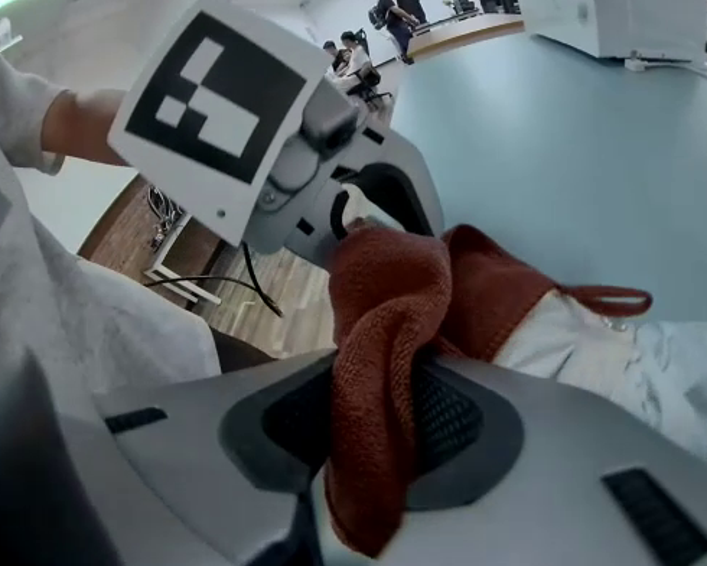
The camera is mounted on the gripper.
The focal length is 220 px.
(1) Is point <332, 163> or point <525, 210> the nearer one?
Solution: I'd say point <332, 163>.
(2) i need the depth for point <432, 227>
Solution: About 5.6 inches from the camera.
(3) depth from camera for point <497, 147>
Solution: About 7.1 inches from the camera.
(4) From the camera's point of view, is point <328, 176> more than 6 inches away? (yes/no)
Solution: No
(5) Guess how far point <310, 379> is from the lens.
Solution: Its depth is about 3.2 inches.
